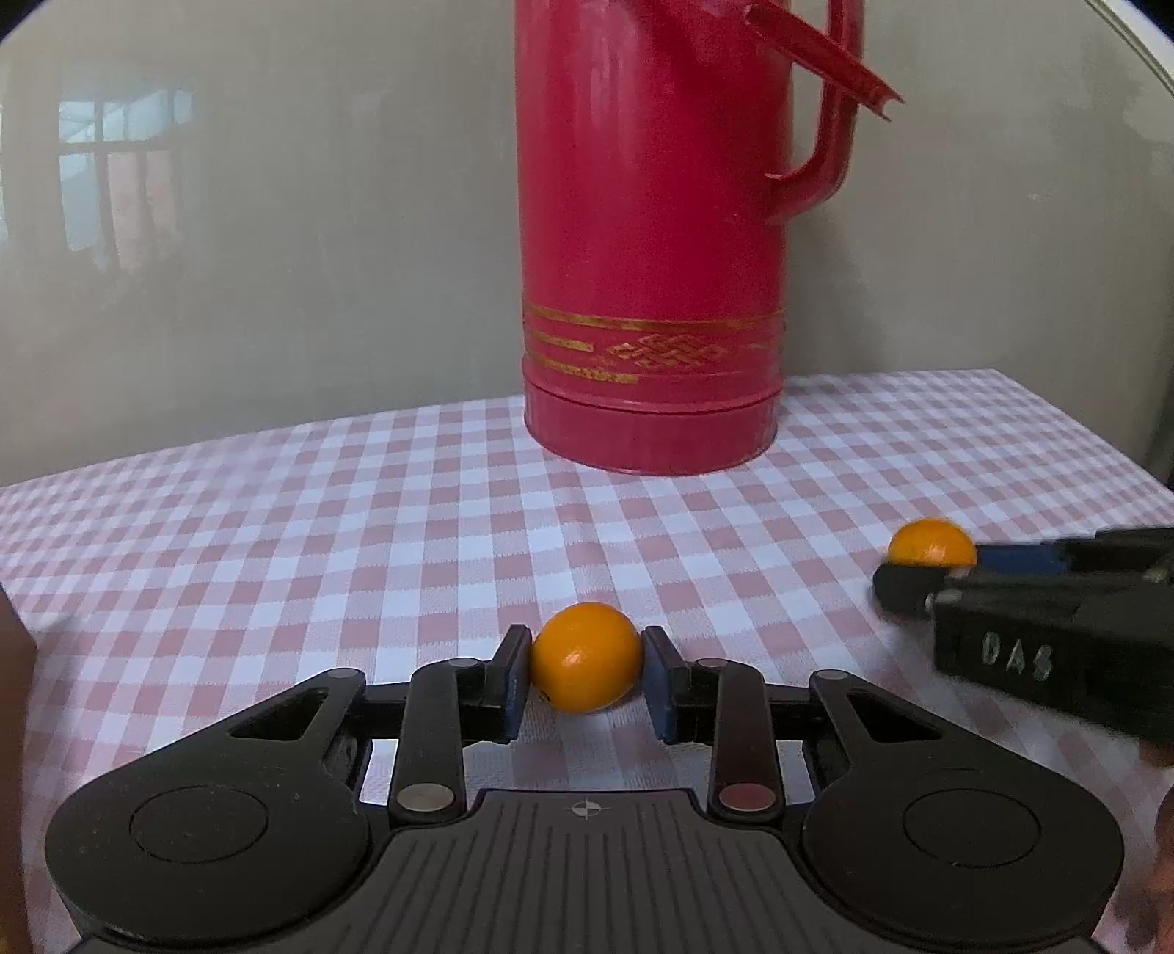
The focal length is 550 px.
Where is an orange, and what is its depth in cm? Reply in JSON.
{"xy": [588, 654], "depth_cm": 13.8}
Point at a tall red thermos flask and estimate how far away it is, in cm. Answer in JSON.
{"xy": [658, 183], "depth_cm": 20.4}
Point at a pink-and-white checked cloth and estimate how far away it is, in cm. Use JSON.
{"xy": [181, 584], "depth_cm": 20.4}
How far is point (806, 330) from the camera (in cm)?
40.3
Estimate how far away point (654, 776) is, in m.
0.140
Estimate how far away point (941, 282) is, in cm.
39.5
